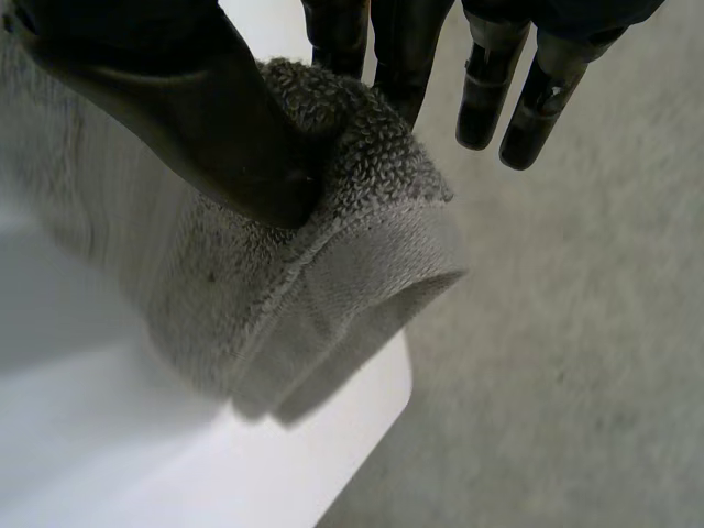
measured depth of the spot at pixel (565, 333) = 57.6 centimeters
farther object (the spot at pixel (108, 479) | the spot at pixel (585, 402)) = the spot at pixel (585, 402)
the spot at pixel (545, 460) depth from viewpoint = 60.6 centimeters
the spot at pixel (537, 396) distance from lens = 60.0 centimeters
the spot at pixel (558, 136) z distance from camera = 55.4 centimeters
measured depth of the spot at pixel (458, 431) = 65.6 centimeters
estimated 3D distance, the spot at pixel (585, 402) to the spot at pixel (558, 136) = 35.2 centimeters
